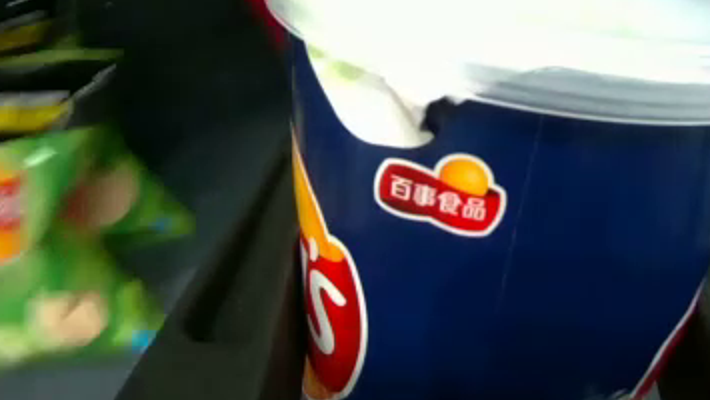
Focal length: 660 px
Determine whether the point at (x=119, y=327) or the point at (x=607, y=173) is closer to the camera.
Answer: point at (x=607, y=173)
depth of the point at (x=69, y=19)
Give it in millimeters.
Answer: 455
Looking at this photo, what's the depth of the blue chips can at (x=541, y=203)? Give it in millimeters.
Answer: 75
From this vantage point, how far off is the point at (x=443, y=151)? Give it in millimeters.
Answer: 75
